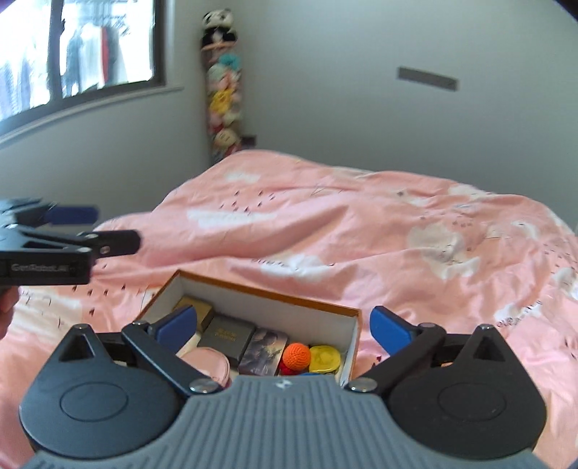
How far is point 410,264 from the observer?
486 mm

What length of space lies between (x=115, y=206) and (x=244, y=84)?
1.356m

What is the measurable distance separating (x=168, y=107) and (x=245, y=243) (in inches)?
61.36

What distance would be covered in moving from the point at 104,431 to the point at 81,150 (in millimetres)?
1567

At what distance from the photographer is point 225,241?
21.98 inches

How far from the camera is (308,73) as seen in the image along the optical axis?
1.696 metres

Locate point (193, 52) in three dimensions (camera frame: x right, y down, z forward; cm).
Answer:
(-68.4, -143.8, 158.7)

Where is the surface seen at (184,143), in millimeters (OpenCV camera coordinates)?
(-749, -745, 1844)

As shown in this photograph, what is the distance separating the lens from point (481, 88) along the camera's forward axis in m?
1.252

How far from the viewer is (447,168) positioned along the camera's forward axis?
165.3cm

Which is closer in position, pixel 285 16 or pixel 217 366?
pixel 217 366

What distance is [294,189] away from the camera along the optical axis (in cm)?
82.1

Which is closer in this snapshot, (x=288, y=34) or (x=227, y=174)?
(x=227, y=174)

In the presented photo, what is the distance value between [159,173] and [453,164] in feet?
6.848

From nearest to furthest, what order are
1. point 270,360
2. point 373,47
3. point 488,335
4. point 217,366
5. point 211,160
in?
1. point 488,335
2. point 217,366
3. point 270,360
4. point 373,47
5. point 211,160

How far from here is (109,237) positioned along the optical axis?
6.36 inches

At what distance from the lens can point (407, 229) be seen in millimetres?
562
